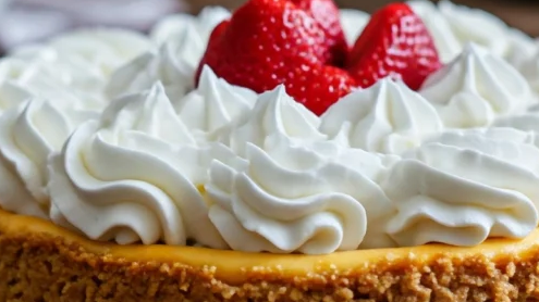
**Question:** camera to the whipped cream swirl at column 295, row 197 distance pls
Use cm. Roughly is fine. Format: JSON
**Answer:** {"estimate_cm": 51}

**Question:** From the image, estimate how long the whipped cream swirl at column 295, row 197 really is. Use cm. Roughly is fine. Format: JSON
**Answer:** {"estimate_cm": 4}

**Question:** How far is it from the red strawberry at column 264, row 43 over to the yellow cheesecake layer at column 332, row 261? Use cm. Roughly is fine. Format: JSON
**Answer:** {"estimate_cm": 8}

